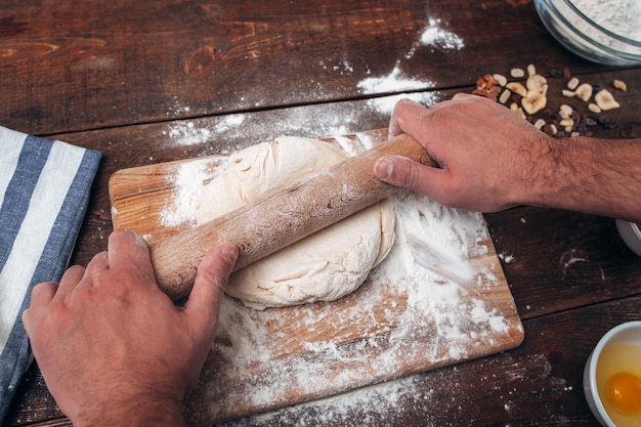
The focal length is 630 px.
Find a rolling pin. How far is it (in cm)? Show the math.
Location: (282, 216)
Opposite edges: (157, 273), (423, 151)
Size in the image = √((423 - 157)² + (273 - 151)²) = 293 px
Physical size ≈ 28.7 cm
Depth = focal length × physical size / size in the image = 630 × 28.7 / 293 = 61.7 cm
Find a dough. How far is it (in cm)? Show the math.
Location: (310, 254)
Opposite edges: (232, 156), (355, 289)
Size in the image = √((355 - 232)² + (289 - 156)²) = 181 px
Physical size ≈ 18.8 cm
Depth = focal length × physical size / size in the image = 630 × 18.8 / 181 = 65.4 cm
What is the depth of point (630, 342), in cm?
67.4
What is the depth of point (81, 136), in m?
0.753
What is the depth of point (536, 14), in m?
0.907
